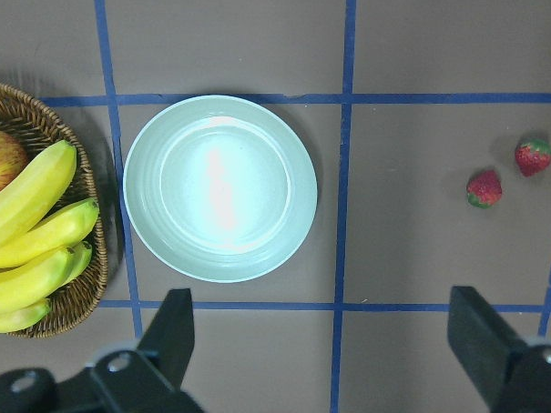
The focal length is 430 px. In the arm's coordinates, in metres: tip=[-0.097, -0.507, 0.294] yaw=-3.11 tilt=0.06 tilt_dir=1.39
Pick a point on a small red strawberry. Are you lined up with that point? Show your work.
Small red strawberry: at (534, 153)
Spot straight below the gripper: (310, 159)
Gap right in the picture ≈ 0.216 m
Gap up in the picture ≈ 0.003 m
Picture right, in the arm's axes = (cos(yaw), sin(yaw)) = (cos(-3.11), sin(-3.11)) = (-1.000, -0.032)
Picture up, in the arm's axes = (-sin(yaw), cos(yaw)) = (0.032, -1.000)
Move = gap right * picture right + gap up * picture up = 0.216 * (-1.000, -0.032) + 0.003 * (0.032, -1.000) = (-0.216, -0.010) m
Target = tip + move = (-0.097, -0.507) + (-0.216, -0.010) = (-0.313, -0.517) m
Length of the move = sqrt((-0.216)^2 + (-0.010)^2) = 0.216 m
Lined up (within 0.02 m)? 0.216 >= 0.02, so no
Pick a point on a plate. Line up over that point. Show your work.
Plate: at (220, 181)
Spot straight below the gripper: (310, 159)
Gap right in the picture ≈ -0.094 m
Gap up in the picture ≈ -0.024 m
Picture right, in the arm's axes = (cos(yaw), sin(yaw)) = (cos(-3.11), sin(-3.11)) = (-1.000, -0.032)
Picture up, in the arm's axes = (-sin(yaw), cos(yaw)) = (0.032, -1.000)
Move = gap right * picture right + gap up * picture up = -0.094 * (-1.000, -0.032) + (-0.024) * (0.032, -1.000) = (0.093, 0.027) m
Target = tip + move = (-0.097, -0.507) + (0.093, 0.027) = (-0.004, -0.480) m
Length of the move = sqrt(0.093^2 + 0.027^2) = 0.097 m
Lined up before moving (within 0.02 m)? 0.097 >= 0.02, so no
